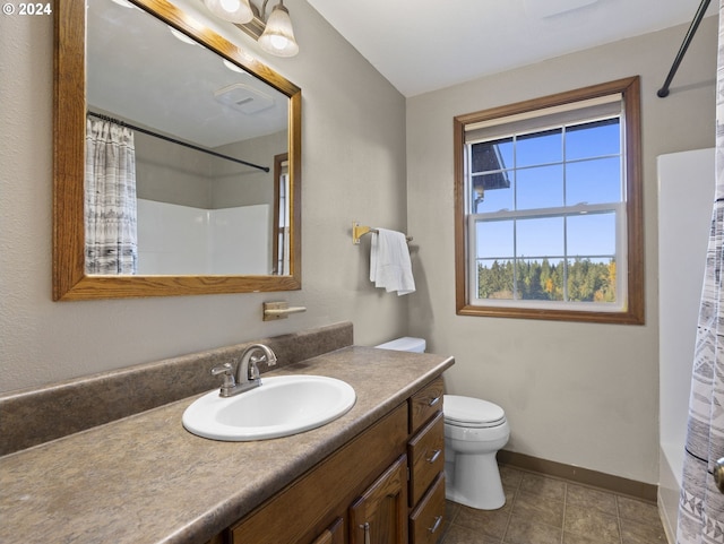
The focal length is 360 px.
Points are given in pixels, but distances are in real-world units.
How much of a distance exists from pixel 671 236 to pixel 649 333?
19.9 inches

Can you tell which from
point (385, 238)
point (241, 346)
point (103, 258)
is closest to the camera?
point (103, 258)

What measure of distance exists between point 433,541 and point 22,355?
59.2 inches

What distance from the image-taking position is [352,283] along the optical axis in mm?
1939

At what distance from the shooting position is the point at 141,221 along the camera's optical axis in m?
1.03

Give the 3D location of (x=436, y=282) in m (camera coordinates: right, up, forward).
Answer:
(0.51, -0.07, 2.46)

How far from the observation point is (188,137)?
118 cm

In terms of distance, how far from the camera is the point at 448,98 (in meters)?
2.43

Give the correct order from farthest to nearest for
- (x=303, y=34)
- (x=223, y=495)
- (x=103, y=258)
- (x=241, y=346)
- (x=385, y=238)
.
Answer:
1. (x=385, y=238)
2. (x=303, y=34)
3. (x=241, y=346)
4. (x=103, y=258)
5. (x=223, y=495)

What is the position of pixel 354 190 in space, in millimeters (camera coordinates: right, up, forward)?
(-40, 446, 1974)

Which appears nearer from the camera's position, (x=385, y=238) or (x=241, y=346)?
(x=241, y=346)

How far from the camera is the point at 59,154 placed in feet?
2.78

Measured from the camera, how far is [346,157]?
1912mm

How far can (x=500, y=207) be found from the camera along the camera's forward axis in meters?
2.35

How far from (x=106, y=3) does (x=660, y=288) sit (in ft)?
8.09

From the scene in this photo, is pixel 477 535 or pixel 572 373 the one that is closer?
pixel 477 535

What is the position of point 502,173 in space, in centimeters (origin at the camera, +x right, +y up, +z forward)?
(92, 64, 236)

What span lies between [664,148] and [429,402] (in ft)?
5.85

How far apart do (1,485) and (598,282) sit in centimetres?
249

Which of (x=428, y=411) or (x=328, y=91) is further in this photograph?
(x=328, y=91)

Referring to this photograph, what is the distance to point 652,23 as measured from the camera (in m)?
1.82

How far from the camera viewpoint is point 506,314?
7.32ft

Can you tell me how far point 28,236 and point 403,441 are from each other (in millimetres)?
1157
